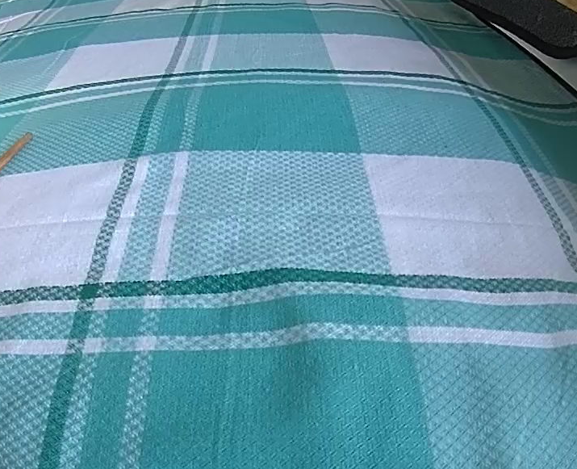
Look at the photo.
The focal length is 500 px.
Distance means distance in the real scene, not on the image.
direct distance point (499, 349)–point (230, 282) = 9 cm
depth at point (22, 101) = 27 cm
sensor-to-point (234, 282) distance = 15 cm
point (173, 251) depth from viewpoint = 16 cm
